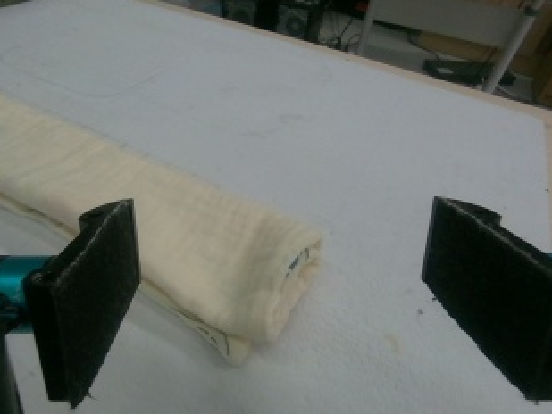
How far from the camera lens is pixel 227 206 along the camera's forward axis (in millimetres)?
207

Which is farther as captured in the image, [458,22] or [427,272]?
[458,22]

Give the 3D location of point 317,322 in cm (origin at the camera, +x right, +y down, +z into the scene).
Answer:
(1.9, 5.5, 18.7)

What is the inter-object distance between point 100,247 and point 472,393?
0.559 ft

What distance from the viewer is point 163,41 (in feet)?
1.348

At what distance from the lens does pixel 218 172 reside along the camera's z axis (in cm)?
26.0

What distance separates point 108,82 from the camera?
1.082ft

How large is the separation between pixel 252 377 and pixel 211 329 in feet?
0.086

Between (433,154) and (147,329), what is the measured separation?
0.816 ft

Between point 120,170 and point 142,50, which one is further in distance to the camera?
point 142,50

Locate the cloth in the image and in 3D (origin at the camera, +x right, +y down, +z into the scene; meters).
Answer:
(220,252), at (-0.028, 0.022, 0.190)

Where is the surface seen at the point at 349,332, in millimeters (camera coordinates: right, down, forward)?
(34, 59, 186)

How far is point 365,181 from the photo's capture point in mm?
275

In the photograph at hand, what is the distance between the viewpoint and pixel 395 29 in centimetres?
269.8

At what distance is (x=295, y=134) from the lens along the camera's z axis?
307 millimetres

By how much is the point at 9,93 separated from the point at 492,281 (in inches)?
13.93

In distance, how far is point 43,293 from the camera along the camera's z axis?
0.196 ft

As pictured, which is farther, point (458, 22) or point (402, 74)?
point (458, 22)
